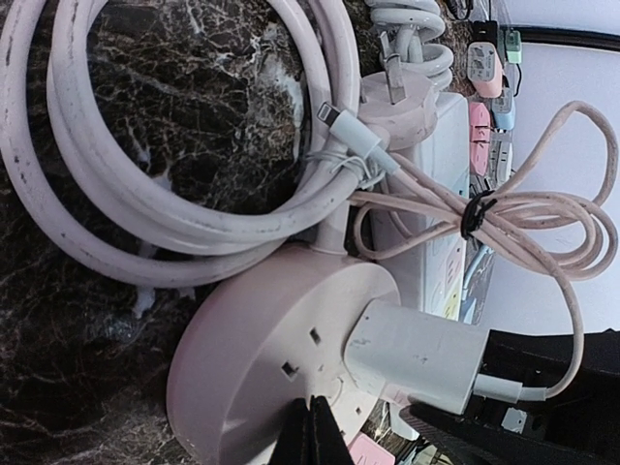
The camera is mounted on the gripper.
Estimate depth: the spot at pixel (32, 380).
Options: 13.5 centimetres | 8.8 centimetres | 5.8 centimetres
5.8 centimetres
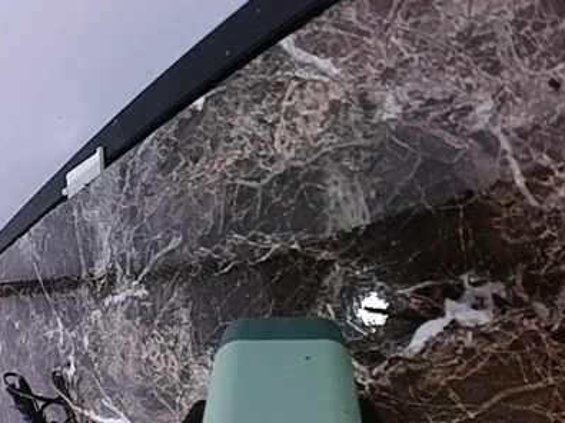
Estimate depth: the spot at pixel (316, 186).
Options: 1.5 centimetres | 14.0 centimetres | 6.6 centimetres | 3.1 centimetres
14.0 centimetres
